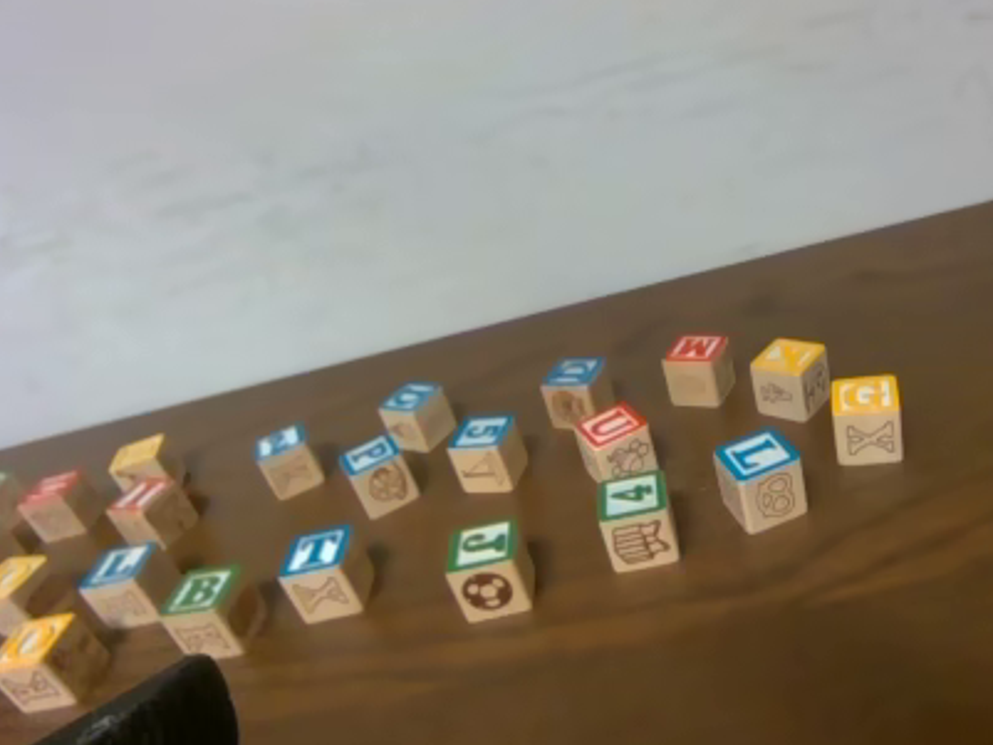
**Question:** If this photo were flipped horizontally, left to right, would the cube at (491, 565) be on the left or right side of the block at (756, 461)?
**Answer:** right

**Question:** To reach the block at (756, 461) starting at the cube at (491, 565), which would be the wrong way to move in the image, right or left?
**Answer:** left

